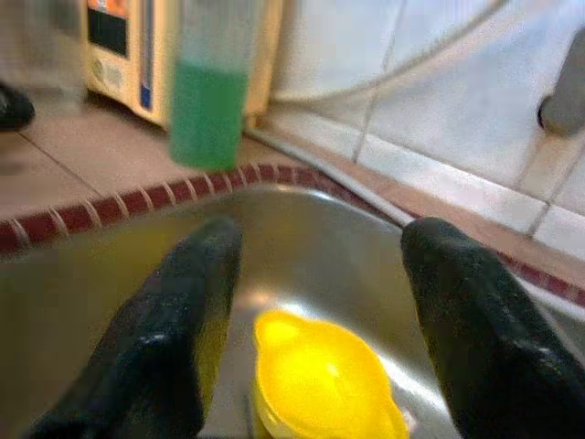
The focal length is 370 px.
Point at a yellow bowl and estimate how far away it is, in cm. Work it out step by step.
Location: (322, 381)
Opposite edges: (256, 374), (385, 374)
Apparent span = 385 - 256 = 129 px
Physical span ≈ 10.3 cm
Depth = focal length × physical span / apparent span = 370 × 10.3 / 129 = 29.5 cm
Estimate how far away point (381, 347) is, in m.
0.34
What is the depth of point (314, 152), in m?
0.42
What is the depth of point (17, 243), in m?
0.19
